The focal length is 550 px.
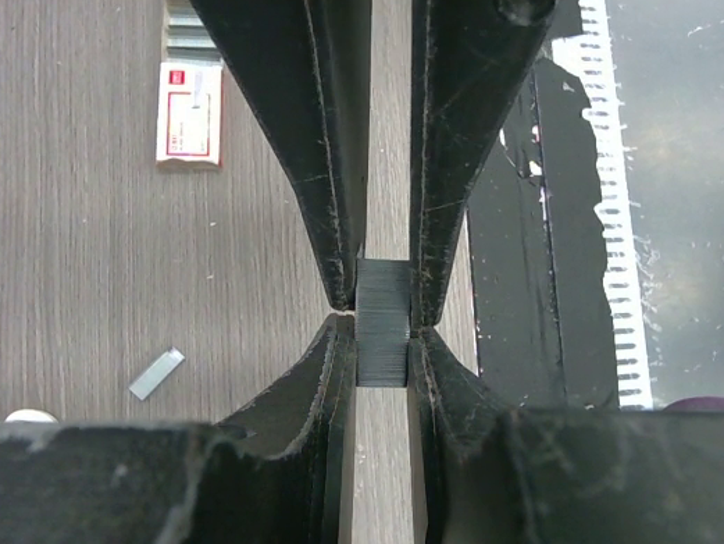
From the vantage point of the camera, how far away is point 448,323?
14.53 inches

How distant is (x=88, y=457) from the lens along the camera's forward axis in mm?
34

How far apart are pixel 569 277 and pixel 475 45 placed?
34.1cm

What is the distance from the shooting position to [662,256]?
0.395m

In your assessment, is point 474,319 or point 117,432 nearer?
point 117,432

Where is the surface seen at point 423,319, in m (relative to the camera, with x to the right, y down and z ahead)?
(0.014, 0.011, 0.124)

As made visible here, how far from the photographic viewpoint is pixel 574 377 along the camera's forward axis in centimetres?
37.3

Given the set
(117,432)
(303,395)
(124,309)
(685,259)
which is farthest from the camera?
(685,259)

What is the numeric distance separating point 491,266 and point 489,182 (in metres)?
0.060

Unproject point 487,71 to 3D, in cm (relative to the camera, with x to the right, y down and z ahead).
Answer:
(1.7, -2.8, 7.4)

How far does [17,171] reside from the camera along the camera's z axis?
34.9cm

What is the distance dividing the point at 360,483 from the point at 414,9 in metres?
0.326

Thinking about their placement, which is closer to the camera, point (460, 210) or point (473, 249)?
point (460, 210)

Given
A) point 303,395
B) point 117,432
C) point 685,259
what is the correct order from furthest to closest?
point 685,259, point 303,395, point 117,432

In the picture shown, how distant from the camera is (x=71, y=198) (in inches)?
13.82

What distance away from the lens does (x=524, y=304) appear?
0.377 m

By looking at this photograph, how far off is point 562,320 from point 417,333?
0.281m

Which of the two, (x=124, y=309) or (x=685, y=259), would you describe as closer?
(x=124, y=309)

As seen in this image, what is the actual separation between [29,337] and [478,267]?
0.287 metres

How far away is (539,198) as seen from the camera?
389mm

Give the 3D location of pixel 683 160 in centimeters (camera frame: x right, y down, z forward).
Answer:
(25.0, -8.6, 40.7)

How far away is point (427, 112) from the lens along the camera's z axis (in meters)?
0.081

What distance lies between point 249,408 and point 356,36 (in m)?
0.072
